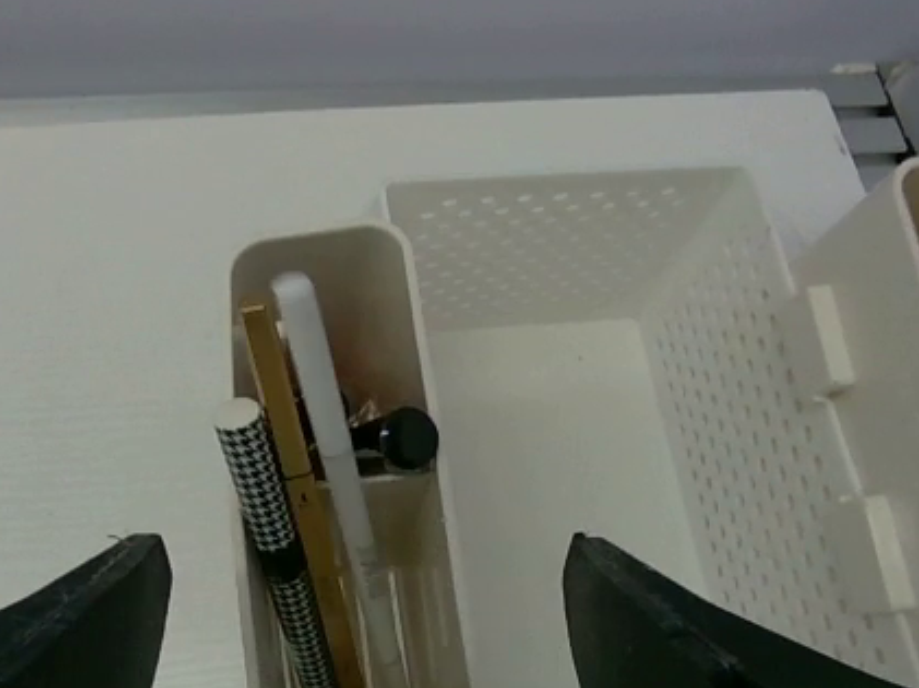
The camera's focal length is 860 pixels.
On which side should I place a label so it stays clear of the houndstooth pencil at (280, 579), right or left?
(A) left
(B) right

B

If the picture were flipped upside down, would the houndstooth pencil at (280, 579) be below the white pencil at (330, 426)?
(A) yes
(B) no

B

